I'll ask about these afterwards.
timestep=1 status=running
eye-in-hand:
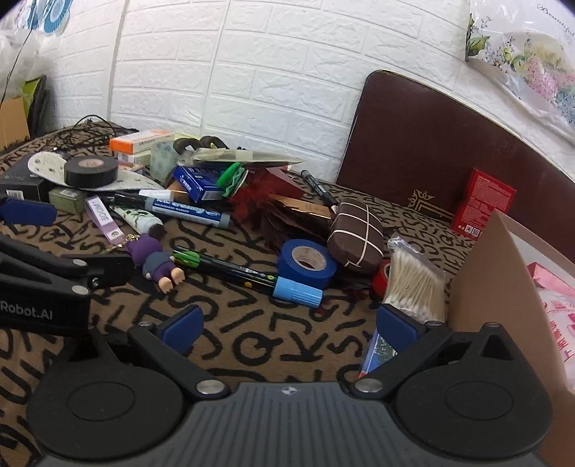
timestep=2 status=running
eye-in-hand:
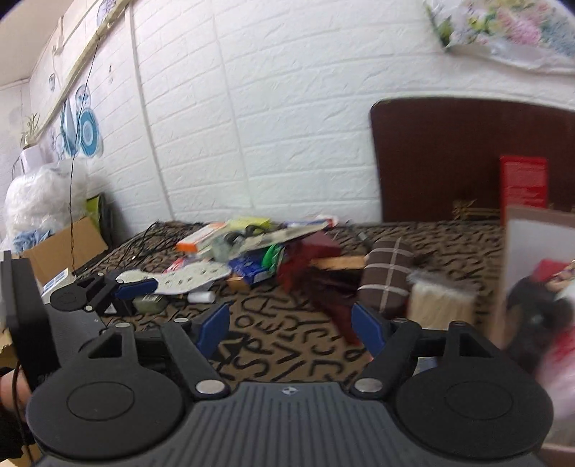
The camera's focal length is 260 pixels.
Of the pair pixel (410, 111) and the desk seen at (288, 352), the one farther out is pixel (410, 111).
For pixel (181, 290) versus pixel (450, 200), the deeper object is pixel (450, 200).
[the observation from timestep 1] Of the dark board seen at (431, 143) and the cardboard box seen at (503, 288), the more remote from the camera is the dark board.
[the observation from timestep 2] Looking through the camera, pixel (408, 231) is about 42.9 centimetres away.
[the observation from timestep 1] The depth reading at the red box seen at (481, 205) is 35.1 centimetres.
